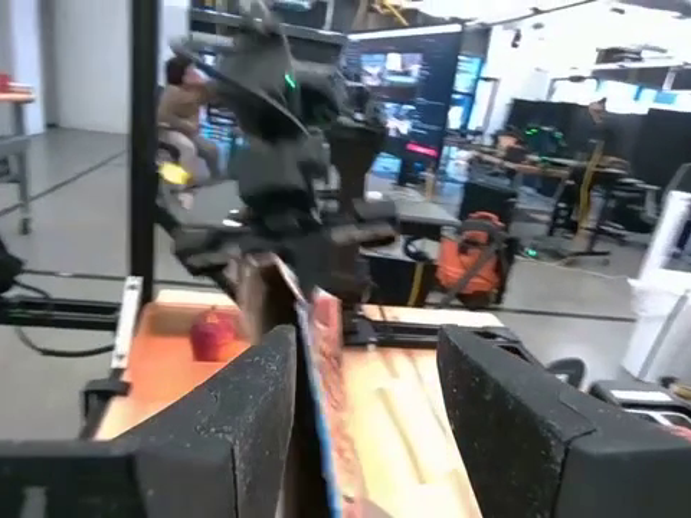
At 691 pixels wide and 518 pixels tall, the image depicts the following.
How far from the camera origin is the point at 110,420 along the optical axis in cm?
59.3

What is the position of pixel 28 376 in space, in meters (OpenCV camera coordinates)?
(-1.282, 0.474, 1.817)

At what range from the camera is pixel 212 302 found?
2.778ft

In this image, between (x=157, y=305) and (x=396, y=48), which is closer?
(x=157, y=305)

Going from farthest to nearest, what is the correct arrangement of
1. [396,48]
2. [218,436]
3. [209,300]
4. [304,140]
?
[396,48]
[209,300]
[304,140]
[218,436]

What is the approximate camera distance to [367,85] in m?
1.51

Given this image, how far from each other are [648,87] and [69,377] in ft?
18.95

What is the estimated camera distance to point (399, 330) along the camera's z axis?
3.095ft

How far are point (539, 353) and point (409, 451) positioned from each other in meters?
2.38

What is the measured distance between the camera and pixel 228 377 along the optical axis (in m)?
0.08

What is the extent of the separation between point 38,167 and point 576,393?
223.46 inches

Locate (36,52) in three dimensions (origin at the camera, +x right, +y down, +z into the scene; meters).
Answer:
(-3.736, -2.499, 5.465)

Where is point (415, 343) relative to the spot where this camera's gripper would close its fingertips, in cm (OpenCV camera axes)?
(12.8, 14.4, 80.2)

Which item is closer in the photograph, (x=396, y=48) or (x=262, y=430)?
(x=262, y=430)

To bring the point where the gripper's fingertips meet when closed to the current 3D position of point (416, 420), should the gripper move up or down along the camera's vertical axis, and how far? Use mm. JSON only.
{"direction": "down", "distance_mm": 224}

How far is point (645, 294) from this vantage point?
8.640ft

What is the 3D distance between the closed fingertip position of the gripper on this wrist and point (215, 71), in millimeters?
304

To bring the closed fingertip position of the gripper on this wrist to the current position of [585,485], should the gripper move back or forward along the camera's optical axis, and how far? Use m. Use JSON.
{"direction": "back", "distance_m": 0.053}

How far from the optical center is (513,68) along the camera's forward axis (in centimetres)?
521.4

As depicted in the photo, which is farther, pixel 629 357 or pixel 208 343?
pixel 629 357

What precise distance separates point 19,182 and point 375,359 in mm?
3440

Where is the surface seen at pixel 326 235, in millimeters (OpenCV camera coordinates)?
(-16, -19, 368)

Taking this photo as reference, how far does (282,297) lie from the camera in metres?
0.35

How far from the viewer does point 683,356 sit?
263.9 centimetres

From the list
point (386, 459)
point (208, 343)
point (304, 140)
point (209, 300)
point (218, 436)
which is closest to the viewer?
point (218, 436)

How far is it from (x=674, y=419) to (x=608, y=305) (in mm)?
3446

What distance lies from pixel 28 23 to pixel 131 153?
6242 millimetres
